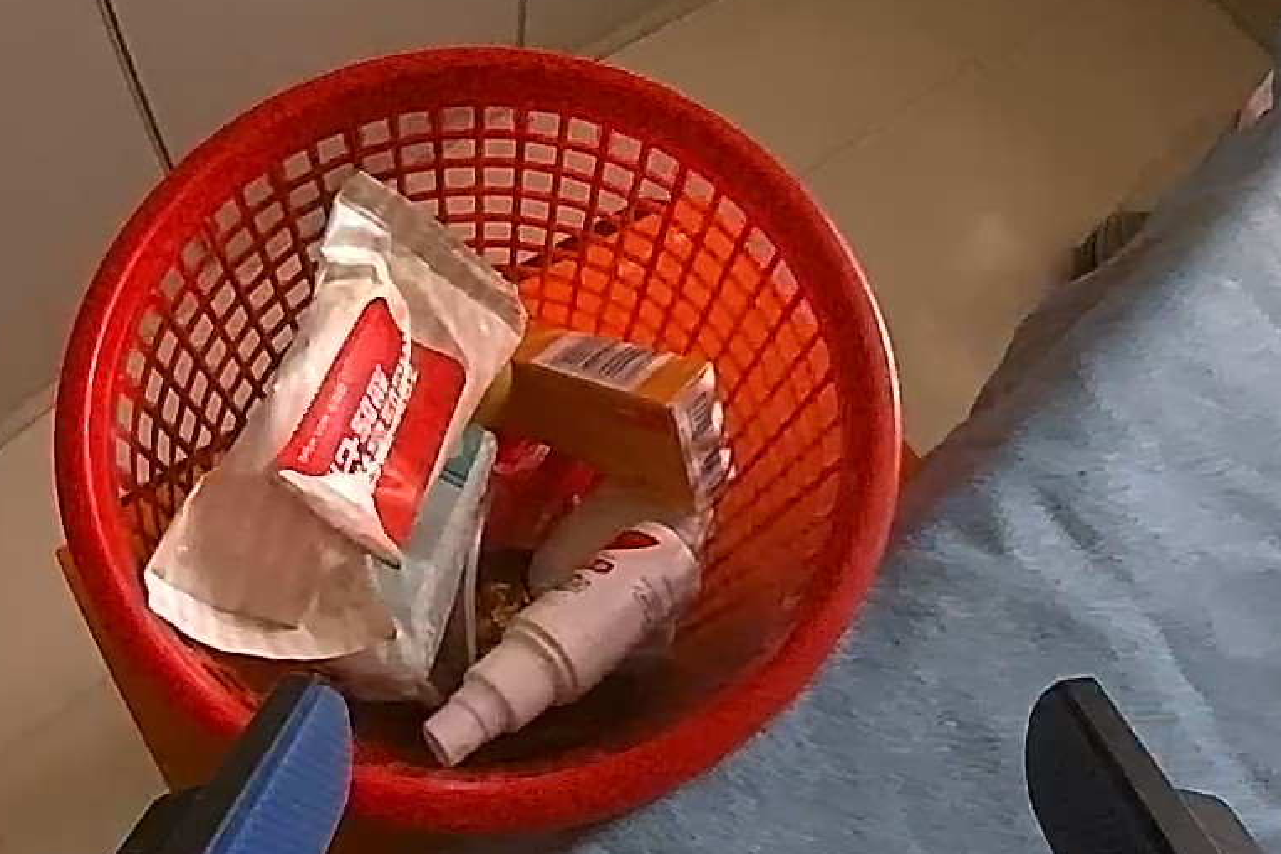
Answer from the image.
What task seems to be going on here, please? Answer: It looks like a gripper is picking items out of a basket or putting them into it.
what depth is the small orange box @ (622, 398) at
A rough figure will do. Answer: About 31 cm.
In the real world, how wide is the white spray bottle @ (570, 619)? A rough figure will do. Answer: About 3 cm.
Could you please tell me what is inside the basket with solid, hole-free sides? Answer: The basket's sides are actually an open lattice; it holds packages, a box and a bottle.
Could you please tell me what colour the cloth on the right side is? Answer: The cloth is a light greyish blue.
